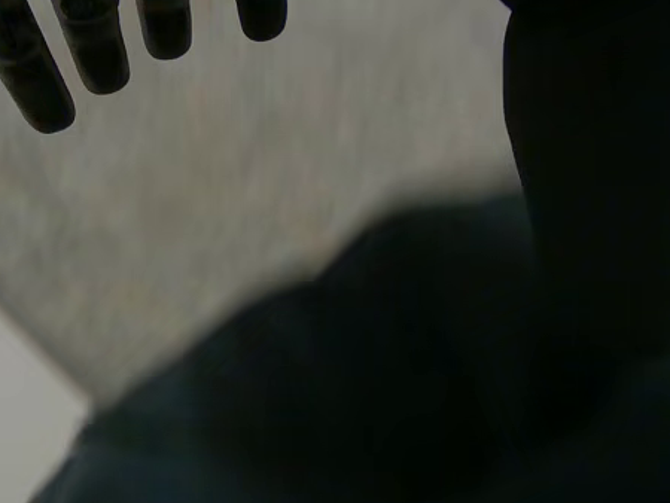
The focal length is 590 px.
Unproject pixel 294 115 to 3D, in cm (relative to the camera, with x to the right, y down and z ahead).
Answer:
(-3.7, -12.2, 52.5)

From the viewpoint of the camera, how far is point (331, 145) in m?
0.54

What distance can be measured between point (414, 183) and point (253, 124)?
0.16 meters

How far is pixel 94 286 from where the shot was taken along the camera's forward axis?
0.52 metres

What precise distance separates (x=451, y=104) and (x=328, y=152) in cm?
12.2

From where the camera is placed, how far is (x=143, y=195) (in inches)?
20.15

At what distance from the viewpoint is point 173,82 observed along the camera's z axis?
50.1 cm

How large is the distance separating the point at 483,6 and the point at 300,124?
0.20 metres

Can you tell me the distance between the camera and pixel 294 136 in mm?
528

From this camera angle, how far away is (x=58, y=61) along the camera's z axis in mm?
478

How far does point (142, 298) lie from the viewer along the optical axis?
0.53 metres

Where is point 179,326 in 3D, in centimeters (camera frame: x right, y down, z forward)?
(-14.6, 7.1, 53.7)

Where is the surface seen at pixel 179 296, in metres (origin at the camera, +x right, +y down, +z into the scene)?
(-0.145, 0.042, 0.532)

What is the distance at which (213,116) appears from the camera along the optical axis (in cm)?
51.2

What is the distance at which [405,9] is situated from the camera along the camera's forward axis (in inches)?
20.81

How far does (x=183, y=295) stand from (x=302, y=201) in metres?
0.14

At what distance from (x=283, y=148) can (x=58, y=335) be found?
0.27 m

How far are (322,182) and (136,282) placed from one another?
0.637ft
